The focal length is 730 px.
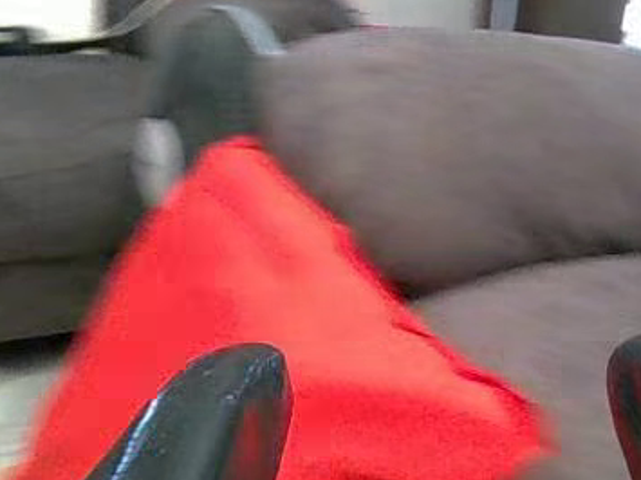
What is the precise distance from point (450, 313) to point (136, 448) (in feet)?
1.367

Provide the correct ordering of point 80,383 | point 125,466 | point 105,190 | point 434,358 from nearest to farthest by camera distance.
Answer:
point 125,466, point 434,358, point 80,383, point 105,190

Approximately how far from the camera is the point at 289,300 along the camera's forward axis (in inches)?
15.87

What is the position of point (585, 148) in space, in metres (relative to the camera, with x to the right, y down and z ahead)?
(0.200, -0.069, 0.541)

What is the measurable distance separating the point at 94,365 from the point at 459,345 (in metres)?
0.268

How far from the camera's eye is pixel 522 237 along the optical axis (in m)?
0.514

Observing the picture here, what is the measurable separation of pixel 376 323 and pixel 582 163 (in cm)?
25.2

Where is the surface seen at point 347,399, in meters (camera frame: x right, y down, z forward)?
(0.012, 0.073, 0.328)

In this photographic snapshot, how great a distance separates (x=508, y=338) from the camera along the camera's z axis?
0.431 meters

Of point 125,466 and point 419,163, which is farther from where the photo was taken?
point 419,163

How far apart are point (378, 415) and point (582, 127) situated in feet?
1.084

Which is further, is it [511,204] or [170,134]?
[170,134]

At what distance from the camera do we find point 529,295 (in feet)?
1.563

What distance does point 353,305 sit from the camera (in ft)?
1.284

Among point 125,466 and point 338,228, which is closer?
point 125,466

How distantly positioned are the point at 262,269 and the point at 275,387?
1.129 feet

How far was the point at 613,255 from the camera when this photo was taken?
537 millimetres

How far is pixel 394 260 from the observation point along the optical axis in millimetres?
489

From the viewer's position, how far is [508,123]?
1.738 ft

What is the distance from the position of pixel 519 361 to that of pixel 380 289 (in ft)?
0.297

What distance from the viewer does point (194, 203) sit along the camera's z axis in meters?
0.547

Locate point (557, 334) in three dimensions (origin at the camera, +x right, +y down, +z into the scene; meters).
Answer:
(0.142, 0.057, 0.426)

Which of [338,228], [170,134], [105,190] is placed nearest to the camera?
[338,228]
